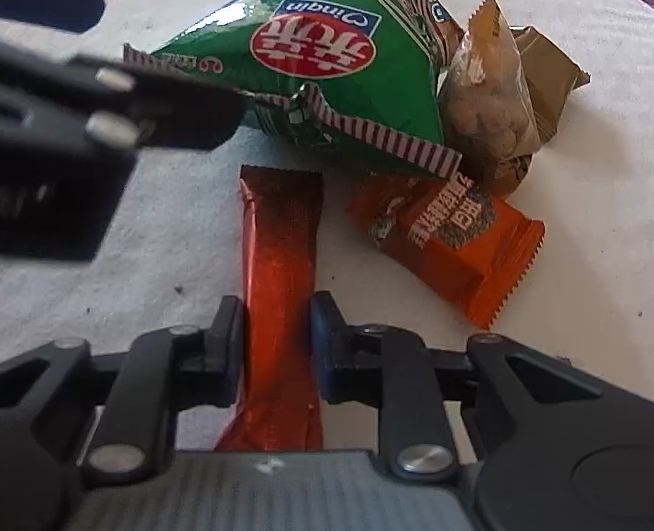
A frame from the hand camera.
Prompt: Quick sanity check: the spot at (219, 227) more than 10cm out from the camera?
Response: Yes.

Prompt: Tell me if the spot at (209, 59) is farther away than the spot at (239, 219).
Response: No.

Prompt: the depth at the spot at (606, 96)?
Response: Approximately 27.6cm.

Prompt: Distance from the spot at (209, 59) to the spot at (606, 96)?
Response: Approximately 24.2cm.

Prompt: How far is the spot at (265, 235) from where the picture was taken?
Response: Approximately 16.9cm.

